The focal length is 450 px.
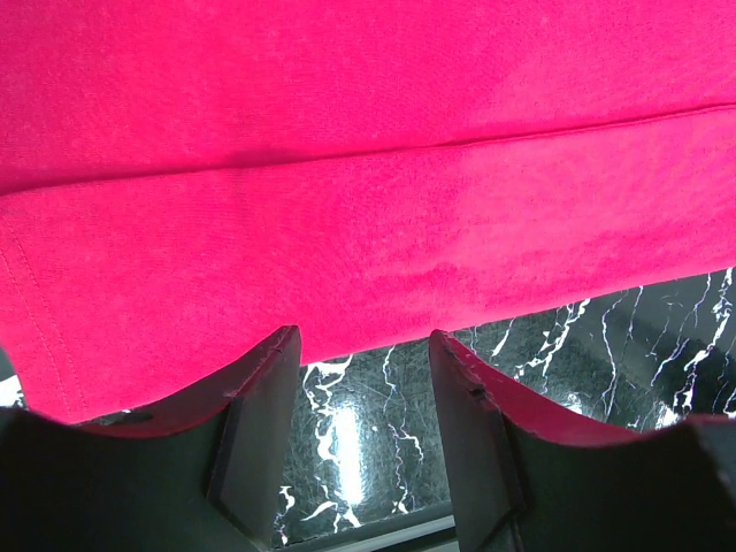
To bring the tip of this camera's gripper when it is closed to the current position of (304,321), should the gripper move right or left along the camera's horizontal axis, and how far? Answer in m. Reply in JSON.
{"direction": "left", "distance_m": 0.031}

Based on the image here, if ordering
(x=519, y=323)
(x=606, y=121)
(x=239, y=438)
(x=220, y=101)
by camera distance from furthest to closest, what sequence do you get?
(x=519, y=323) > (x=606, y=121) > (x=220, y=101) > (x=239, y=438)

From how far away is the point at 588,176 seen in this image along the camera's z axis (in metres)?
0.240

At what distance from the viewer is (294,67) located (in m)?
0.180

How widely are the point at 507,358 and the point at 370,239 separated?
0.124 meters

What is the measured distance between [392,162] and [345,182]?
0.078 feet

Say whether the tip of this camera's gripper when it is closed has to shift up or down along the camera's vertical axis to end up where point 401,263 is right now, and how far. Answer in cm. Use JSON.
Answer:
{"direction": "up", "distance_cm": 2.8}

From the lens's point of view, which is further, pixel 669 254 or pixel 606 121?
pixel 669 254

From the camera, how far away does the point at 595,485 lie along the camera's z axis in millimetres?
49

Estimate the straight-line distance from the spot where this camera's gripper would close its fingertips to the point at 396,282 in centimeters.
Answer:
8.3

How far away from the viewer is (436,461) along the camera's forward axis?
0.295 m

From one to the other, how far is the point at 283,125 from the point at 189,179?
0.045 meters

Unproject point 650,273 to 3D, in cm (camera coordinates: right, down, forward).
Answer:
(17.5, -0.4, 27.7)

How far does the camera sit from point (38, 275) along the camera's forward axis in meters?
0.182

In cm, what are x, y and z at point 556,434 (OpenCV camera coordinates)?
(2.7, 2.2, 6.5)

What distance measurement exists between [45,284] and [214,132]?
0.094 meters

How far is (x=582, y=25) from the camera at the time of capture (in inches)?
8.15

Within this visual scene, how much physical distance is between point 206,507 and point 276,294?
150 millimetres

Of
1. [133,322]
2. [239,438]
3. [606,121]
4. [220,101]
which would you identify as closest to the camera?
[239,438]

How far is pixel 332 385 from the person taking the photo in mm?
248

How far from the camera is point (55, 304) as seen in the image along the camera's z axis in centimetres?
18.7

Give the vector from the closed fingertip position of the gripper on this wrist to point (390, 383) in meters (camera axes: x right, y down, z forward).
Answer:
(0.014, 0.040, 0.110)

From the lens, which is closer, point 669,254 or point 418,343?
point 418,343

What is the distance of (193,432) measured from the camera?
6.3cm

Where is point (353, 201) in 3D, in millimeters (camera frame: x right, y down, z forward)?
(-7, -36, 207)

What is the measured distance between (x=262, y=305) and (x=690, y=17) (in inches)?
10.01

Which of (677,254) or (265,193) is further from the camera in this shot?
(677,254)
